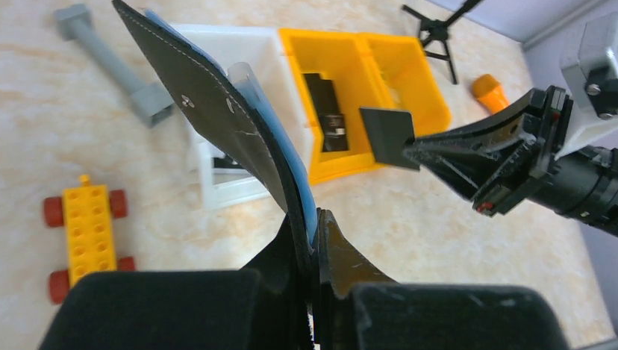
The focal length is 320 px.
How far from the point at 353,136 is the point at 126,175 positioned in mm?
284

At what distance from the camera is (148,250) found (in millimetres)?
314

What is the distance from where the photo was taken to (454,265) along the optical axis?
0.488 m

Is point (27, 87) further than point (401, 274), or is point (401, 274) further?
point (401, 274)

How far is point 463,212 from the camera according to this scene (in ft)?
1.751

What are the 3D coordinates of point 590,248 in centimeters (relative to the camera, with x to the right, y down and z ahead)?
(61.5, 16.2, 69.1)

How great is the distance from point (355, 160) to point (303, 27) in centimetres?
24.1

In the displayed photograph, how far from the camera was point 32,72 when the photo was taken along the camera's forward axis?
0.316 m

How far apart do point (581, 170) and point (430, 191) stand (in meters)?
0.288

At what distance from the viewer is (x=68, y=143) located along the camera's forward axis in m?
0.311

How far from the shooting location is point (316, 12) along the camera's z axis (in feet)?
1.720

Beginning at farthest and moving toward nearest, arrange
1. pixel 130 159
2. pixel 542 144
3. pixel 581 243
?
1. pixel 581 243
2. pixel 130 159
3. pixel 542 144

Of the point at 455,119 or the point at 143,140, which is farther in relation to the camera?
the point at 455,119

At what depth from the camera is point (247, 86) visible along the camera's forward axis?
0.114 m

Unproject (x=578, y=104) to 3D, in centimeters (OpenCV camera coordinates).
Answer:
(15.9, -4.2, 18.6)

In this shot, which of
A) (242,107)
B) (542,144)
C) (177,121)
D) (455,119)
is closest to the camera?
(242,107)

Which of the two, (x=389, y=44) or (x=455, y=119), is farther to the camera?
(x=455, y=119)

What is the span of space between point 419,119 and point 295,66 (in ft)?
0.778

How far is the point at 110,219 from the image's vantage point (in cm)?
28.8

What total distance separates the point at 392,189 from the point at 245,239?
234 mm

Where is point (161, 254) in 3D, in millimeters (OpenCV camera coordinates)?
(-145, 79, 318)

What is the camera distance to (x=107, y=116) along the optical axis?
335mm

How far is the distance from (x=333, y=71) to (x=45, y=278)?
15.90 inches
